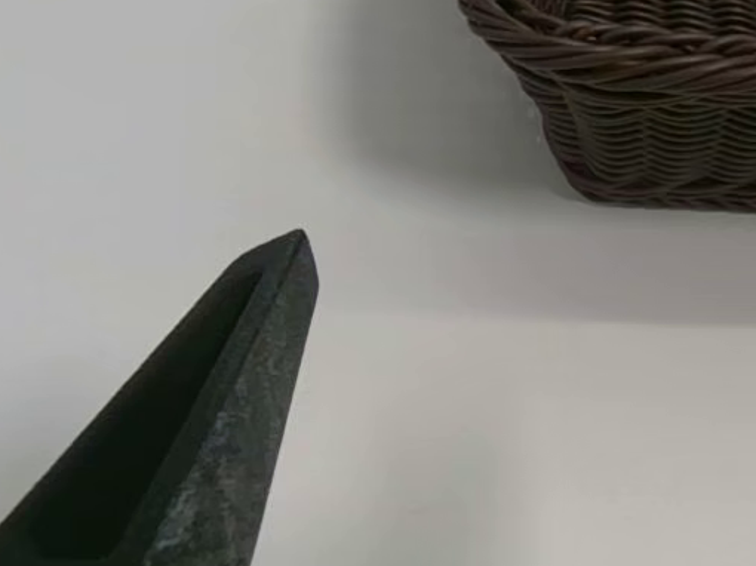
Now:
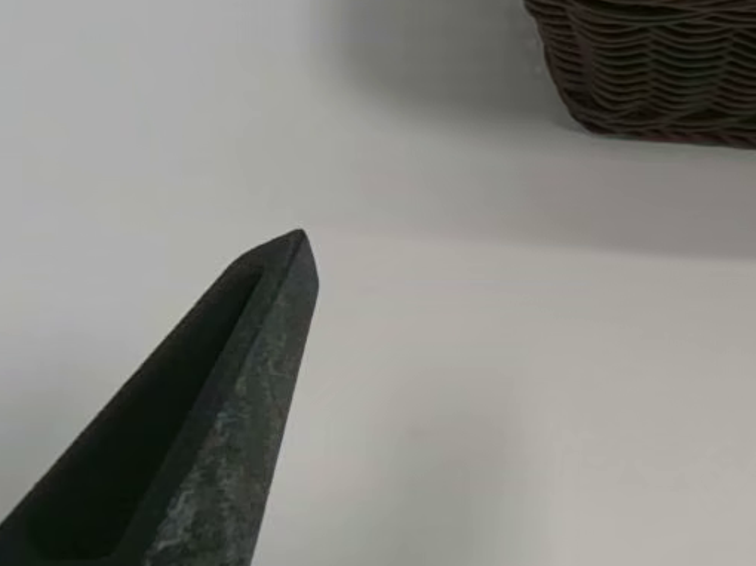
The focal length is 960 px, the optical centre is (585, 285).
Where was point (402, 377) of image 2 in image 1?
[408, 453]
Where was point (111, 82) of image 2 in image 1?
[121, 163]
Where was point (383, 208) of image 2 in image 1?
[387, 282]
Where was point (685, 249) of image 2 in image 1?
[686, 316]
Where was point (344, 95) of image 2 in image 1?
[348, 170]
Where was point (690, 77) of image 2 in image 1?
[685, 150]
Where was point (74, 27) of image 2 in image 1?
[84, 109]
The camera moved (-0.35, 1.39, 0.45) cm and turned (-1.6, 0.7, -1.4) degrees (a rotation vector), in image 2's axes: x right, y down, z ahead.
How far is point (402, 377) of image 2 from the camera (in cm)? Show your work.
In image 1: (408, 453)
Lens distortion: small
With the camera's turn undone = (408, 453) rotated by (1.6, -0.7, 1.4) degrees = (393, 421)
Shift in y = 421 - 377 = 44 px
Pixels from centre = 421 - 285 = 136 px
Depth = (focal length * move down - pixels from centre * move ahead) / shift = (960 * 1.39 - 136 * 0.45) / 44 = (1334.4 - 61.2) / 44 = 1273.2 / 44 = 28.9 cm
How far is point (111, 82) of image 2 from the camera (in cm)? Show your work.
In image 1: (121, 163)
Lens distortion: small
With the camera's turn undone = (121, 163) rotated by (1.6, -0.7, 1.4) degrees = (108, 123)
Shift in y = 123 - 82 = 41 px
Pixels from centre = 123 - 285 = -162 px
Depth = (focal length * move down - pixels from centre * move ahead) / shift = (960 * 1.39 - (-162) * 0.45) / 41 = (1334.4 - (-72.9)) / 41 = 1407.3 / 41 = 34.3 cm
